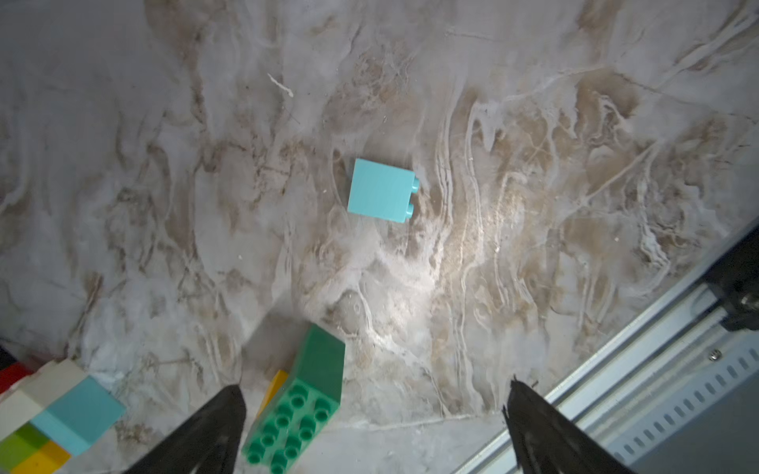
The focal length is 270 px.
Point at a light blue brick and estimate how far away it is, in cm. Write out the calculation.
Location: (383, 185)
Endpoints: (351, 184), (410, 197)
Size in the image = sqrt((410 - 351)**2 + (197 - 184)**2) = 60 px
True size ~ 3.8 cm
Depth = focal length * true size / size in the image = 270 * 3.8 / 60 = 17.1 cm
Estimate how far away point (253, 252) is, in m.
0.19
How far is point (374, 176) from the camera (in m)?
0.17
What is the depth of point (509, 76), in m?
0.17
